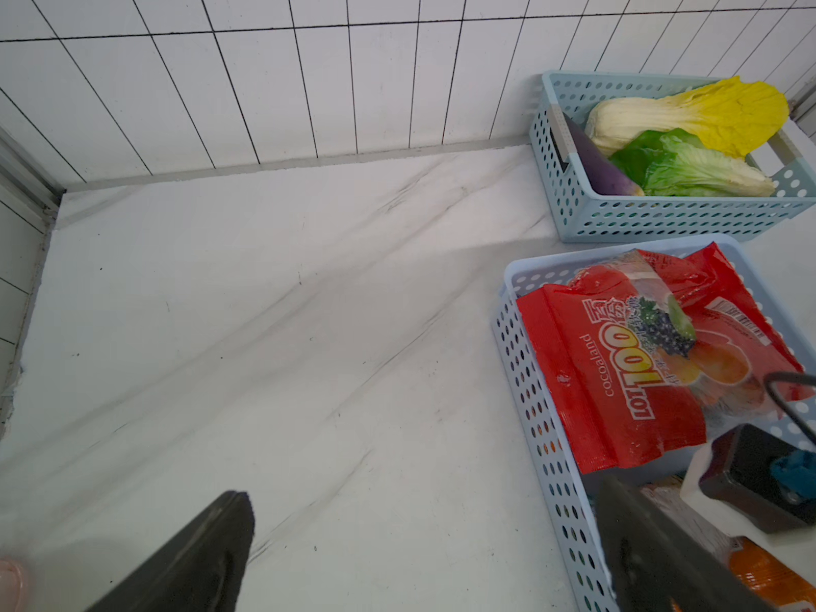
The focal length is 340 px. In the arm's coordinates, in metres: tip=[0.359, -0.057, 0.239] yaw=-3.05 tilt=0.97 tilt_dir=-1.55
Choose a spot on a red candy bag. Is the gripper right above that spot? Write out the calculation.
Red candy bag: at (657, 345)
Going straight down, the gripper lands at: (379, 505)
Error right in the image ≈ 0.183 m
Error up in the image ≈ 0.090 m
Image right, in the arm's axes = (cos(yaw), sin(yaw)) = (cos(-3.05), sin(-3.05)) = (-0.996, -0.091)
Image up, in the arm's axes = (-sin(yaw), cos(yaw)) = (0.091, -0.996)
Move = error right · image right + error up · image up = 0.183 · (-0.996, -0.091) + 0.090 · (0.091, -0.996) = (-0.174, -0.106) m
Goal = tip + move = (0.359, -0.057) + (-0.174, -0.106) = (0.185, -0.163) m
Distance to move = √((-0.174)² + (-0.106)²) = 0.204 m
Lined up (within 0.02 m)? 0.204 ≥ 0.02, so no
